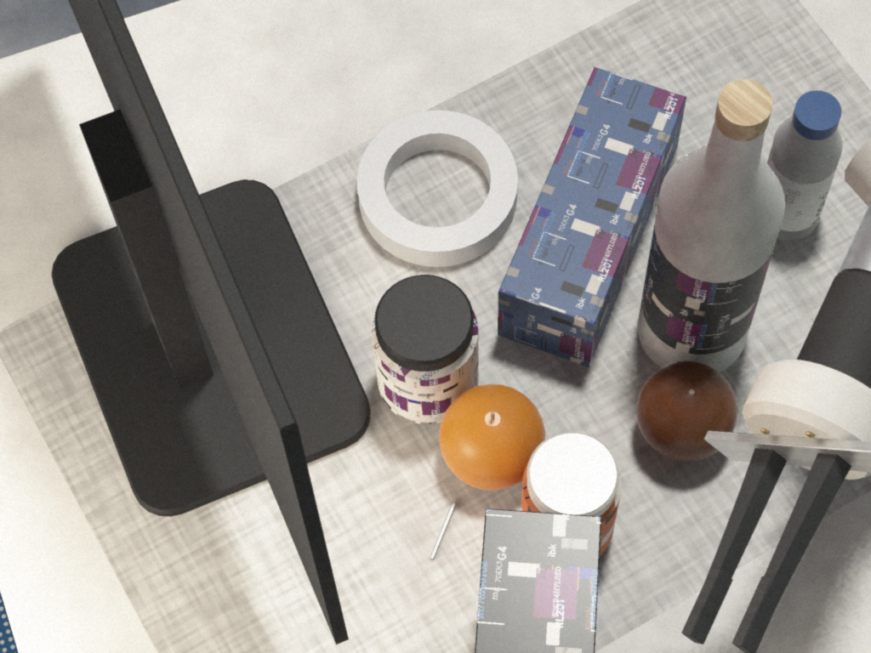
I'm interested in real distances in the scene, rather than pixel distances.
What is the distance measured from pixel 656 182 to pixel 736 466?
204mm

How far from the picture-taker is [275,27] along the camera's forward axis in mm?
1457

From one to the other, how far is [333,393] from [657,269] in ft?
0.800

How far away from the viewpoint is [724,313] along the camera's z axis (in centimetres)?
123.7

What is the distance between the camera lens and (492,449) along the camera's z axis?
4.094ft

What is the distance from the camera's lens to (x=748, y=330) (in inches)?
51.38

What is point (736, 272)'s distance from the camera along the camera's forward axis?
1.183 metres

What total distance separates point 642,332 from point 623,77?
17.9 centimetres

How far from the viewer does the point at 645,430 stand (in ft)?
4.179

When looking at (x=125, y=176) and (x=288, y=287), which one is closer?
(x=125, y=176)

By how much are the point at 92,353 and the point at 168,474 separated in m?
0.107

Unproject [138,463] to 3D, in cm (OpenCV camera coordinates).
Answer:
(-20.0, 9.2, 130.3)

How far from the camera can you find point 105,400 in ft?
4.341

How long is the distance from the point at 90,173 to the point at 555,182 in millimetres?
345

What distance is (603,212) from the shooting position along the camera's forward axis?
4.280 feet

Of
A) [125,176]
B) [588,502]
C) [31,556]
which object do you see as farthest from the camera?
[31,556]

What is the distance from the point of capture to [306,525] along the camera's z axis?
0.920m

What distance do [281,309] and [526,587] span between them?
0.337 metres

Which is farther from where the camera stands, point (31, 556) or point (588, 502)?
point (31, 556)

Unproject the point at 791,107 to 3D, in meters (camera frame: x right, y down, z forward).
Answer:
(0.260, -0.160, 1.418)

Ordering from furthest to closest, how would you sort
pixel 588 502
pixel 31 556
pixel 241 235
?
pixel 241 235
pixel 31 556
pixel 588 502

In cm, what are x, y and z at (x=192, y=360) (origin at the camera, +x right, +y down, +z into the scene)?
(-16.2, 2.2, 129.5)
